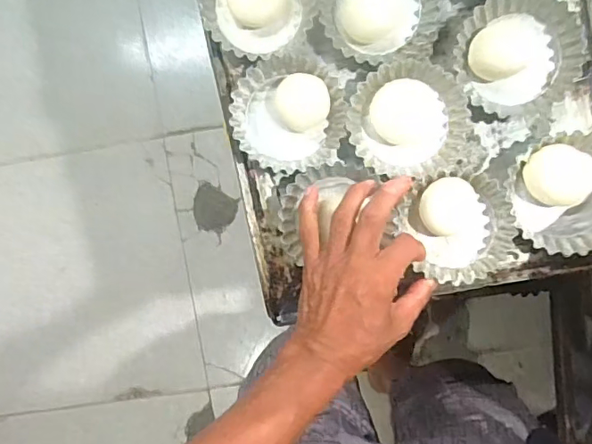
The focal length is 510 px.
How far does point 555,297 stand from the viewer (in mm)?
935

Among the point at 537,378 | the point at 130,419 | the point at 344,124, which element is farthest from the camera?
the point at 130,419

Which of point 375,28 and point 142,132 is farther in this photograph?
point 142,132

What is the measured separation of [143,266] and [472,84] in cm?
91.6

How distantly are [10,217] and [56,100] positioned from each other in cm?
29.0

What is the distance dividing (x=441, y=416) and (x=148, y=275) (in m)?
0.775

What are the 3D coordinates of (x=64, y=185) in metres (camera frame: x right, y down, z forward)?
(-0.523, -0.082, 1.167)

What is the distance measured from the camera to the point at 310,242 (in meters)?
0.428

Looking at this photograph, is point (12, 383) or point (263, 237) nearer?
point (263, 237)

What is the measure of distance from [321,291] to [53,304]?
3.193 feet

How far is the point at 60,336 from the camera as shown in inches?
47.00

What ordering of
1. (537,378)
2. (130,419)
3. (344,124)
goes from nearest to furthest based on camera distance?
(344,124), (537,378), (130,419)

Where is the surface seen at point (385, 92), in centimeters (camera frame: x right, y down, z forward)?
(8.0, -11.6, 45.7)

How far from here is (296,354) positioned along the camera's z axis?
15.76 inches

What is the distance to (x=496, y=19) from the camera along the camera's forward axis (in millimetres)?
442

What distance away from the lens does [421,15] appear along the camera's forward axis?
1.486ft

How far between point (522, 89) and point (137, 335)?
1.014 m

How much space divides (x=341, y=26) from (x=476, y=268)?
0.247 m

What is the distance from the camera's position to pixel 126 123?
3.741 feet

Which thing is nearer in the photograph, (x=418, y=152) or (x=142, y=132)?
(x=418, y=152)

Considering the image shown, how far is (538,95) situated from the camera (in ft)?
1.464

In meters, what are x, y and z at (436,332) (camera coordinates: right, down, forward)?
(0.316, 0.247, 1.153)

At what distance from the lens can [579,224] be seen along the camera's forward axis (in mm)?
453
